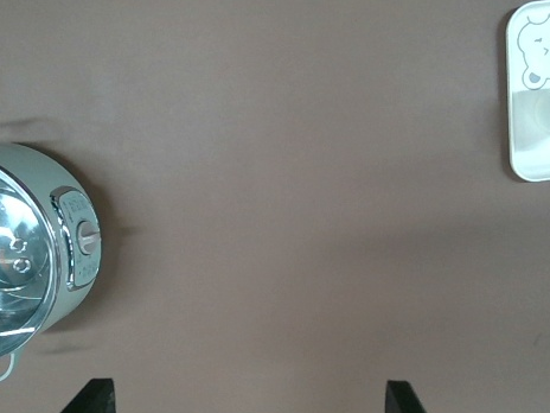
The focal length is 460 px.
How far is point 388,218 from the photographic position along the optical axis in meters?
0.619

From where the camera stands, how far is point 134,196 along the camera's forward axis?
0.621 metres

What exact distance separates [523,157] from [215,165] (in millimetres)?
406

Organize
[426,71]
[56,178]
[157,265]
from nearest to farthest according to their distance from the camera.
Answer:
1. [56,178]
2. [426,71]
3. [157,265]

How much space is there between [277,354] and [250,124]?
1.058ft

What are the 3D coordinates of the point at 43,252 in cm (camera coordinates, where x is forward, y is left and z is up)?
(56.5, 28.6, -5.7)

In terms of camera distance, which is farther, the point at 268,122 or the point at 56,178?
the point at 268,122

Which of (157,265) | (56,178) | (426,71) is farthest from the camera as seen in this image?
(157,265)

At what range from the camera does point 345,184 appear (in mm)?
614

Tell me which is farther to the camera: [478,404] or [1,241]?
[478,404]

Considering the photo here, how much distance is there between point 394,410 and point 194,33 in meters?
0.554

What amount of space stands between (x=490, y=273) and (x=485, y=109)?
0.726 ft

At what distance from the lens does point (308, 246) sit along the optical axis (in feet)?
2.053

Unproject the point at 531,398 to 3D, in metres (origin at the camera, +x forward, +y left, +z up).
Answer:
(0.651, -0.376, -0.281)

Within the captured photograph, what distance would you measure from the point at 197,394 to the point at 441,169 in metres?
0.468

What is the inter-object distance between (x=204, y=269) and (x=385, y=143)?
298mm

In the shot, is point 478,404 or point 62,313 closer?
point 62,313

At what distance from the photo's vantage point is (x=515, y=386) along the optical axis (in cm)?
64.9

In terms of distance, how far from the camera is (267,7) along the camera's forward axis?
587 mm

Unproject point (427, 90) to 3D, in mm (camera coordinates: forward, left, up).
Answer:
(597, -196, 148)

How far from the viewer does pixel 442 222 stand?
2.031ft

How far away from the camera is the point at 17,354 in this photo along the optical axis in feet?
1.710

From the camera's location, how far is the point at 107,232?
0.628 meters
